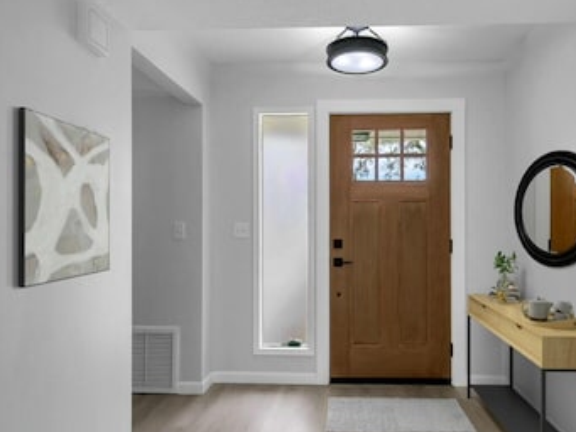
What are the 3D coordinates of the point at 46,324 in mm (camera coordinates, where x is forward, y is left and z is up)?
(2123, 875, -398)

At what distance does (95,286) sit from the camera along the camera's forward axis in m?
2.51

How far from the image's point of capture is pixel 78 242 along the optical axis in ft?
7.65

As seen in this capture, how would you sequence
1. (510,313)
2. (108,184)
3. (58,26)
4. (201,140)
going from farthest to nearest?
(201,140), (510,313), (108,184), (58,26)

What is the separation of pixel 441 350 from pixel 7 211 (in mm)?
3456

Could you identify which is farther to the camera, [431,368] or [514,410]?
[431,368]

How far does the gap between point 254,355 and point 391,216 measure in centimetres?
155

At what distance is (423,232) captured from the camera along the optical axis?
441 cm

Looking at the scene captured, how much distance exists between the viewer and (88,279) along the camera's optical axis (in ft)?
8.05

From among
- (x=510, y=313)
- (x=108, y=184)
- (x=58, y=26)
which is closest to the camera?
(x=58, y=26)

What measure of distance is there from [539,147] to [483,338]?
1.61 metres

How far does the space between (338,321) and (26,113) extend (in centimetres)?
306

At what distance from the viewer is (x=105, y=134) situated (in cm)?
262

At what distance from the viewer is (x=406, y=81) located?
436 centimetres

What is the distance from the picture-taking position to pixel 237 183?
4474 millimetres

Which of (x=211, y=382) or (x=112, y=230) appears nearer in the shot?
(x=112, y=230)

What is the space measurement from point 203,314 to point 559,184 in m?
2.65

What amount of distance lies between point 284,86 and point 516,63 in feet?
5.77

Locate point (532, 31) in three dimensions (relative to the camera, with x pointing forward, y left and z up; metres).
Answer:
(3.49, -1.58, 1.19)

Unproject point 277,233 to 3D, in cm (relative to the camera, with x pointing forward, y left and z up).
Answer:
(455, 7, -14)

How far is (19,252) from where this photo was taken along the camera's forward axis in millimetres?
1936

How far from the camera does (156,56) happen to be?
322cm
